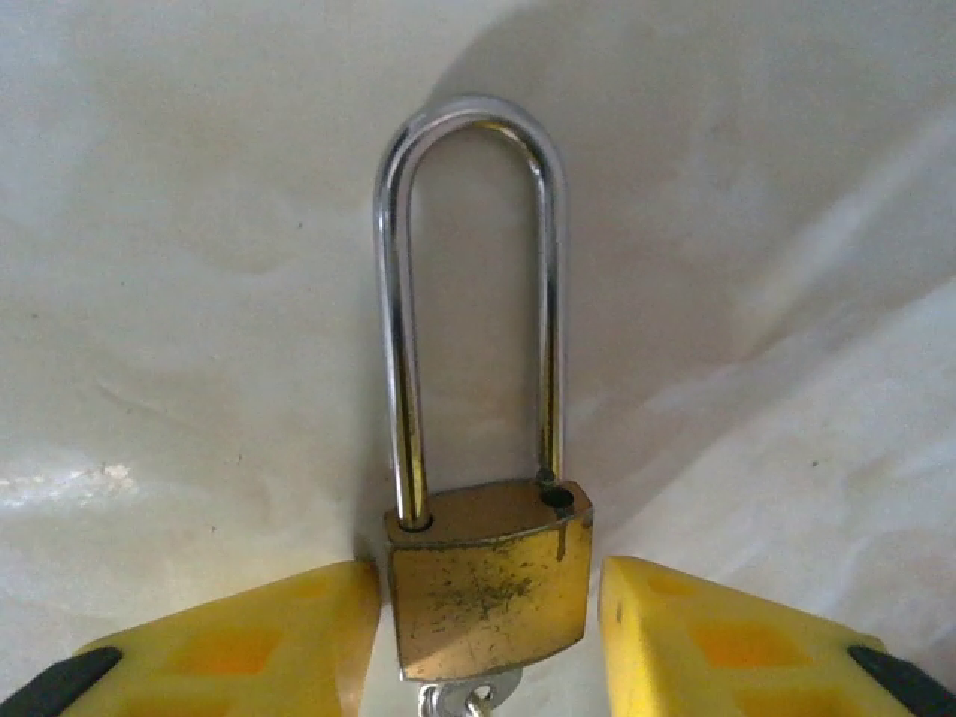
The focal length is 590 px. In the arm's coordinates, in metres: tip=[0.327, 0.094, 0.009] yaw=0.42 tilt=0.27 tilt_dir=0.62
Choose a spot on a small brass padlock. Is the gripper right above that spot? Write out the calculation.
Small brass padlock: pixel (481, 568)
Going straight down, the gripper lands at: (482, 586)
Error right in the image ≈ -0.003 m
Error up in the image ≈ 0.011 m
Image right, in the arm's axes = (cos(yaw), sin(yaw)) = (cos(0.42), sin(0.42)) = (0.913, 0.408)
Image up, in the arm's axes = (-sin(yaw), cos(yaw)) = (-0.408, 0.913)
Move = error right × image right + error up × image up = -0.003 × (0.913, 0.408) + 0.011 × (-0.408, 0.913) = (-0.007, 0.009) m
Target = tip + move = (0.327, 0.094) + (-0.007, 0.009) = (0.320, 0.103) m
Length of the move = √((-0.007)² + 0.009²) = 0.011 m
Lined up (within 0.02 m)? 0.011 < 0.02, so yes
